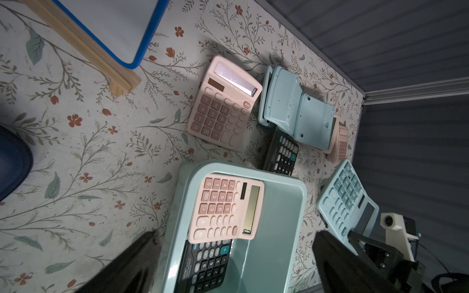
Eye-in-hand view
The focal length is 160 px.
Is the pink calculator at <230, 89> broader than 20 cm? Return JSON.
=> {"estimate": false}
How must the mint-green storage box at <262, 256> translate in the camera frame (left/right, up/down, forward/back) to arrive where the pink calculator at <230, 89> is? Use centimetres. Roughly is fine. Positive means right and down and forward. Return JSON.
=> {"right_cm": -6, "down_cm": -31, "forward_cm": 0}
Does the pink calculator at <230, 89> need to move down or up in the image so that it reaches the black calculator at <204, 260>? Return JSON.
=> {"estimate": "down"}
